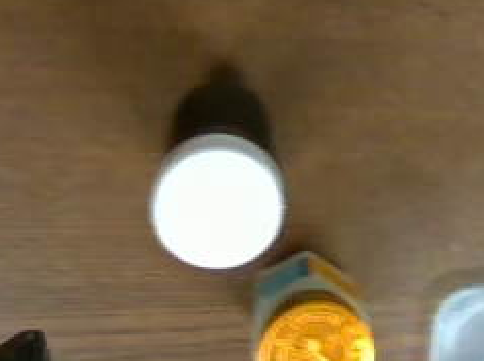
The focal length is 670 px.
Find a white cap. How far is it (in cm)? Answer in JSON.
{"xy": [215, 198], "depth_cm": 15.7}
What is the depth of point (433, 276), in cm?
28.2
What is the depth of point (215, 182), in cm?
15.6
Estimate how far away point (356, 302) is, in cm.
23.9
